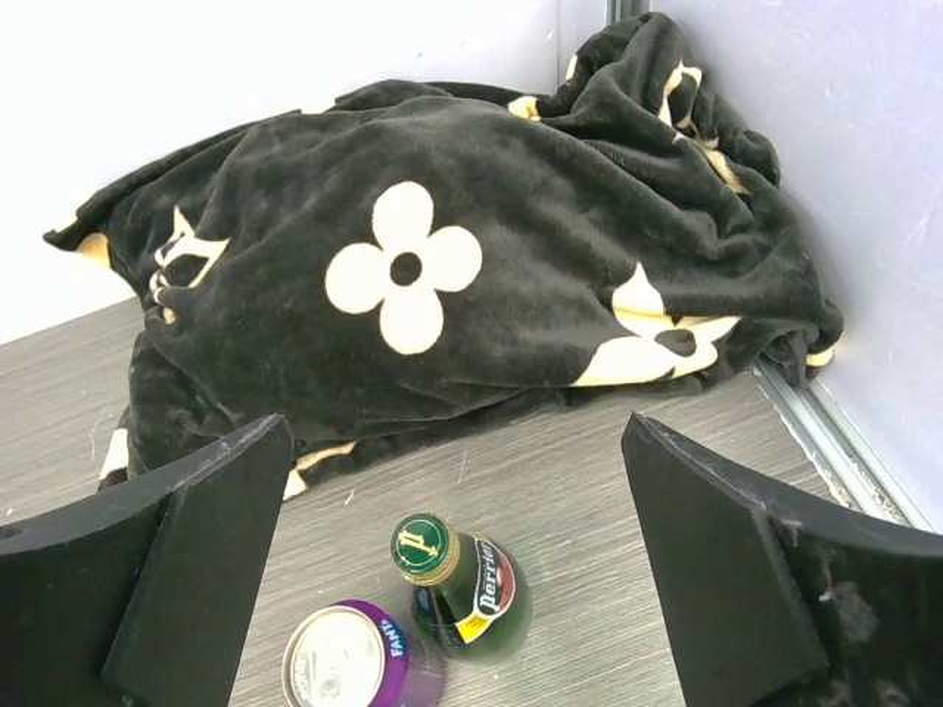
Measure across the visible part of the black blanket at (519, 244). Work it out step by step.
Actual size ~ 50.3 cm
Edge pixels: (144, 328), (777, 188)
Apparent size = sqrt((777 - 144)**2 + (328 - 188)**2) = 648 px
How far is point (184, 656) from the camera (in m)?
0.096
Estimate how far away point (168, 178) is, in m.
0.527
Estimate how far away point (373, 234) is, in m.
0.392
